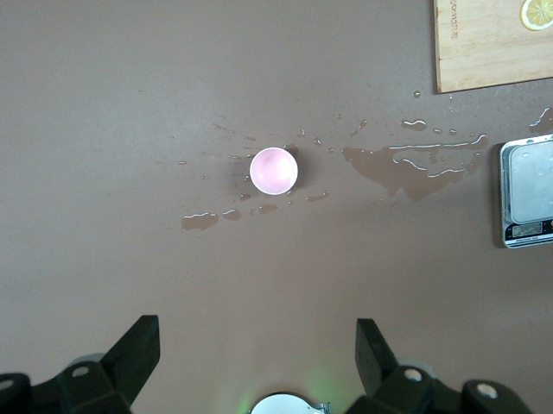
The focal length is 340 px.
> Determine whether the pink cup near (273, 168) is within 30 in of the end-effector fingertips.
yes
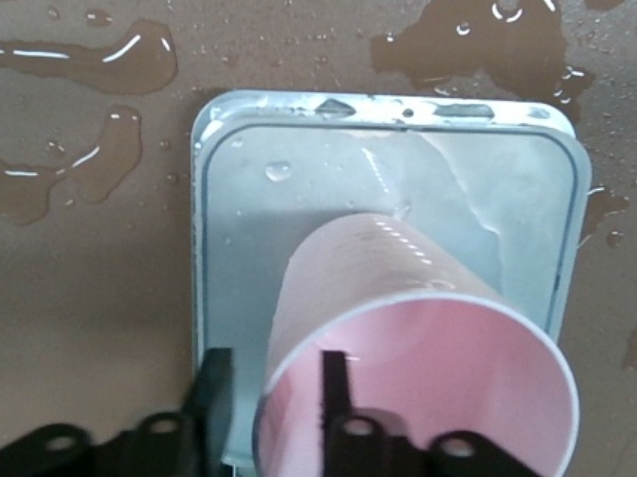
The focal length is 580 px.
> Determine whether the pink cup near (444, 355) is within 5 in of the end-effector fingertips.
yes
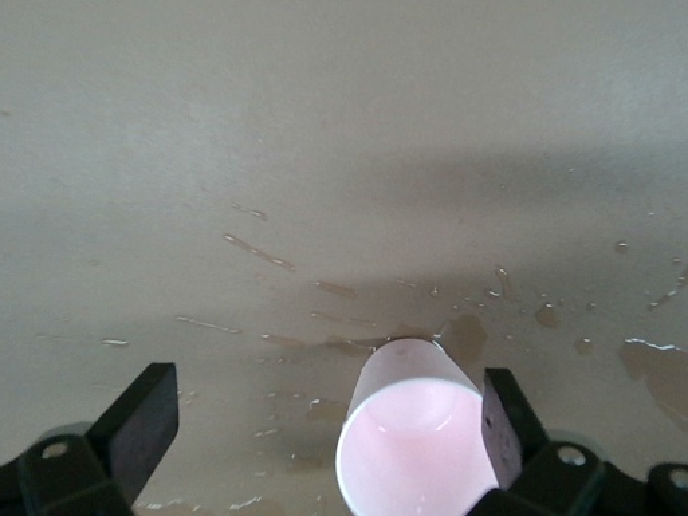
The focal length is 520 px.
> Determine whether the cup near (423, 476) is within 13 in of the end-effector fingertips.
yes
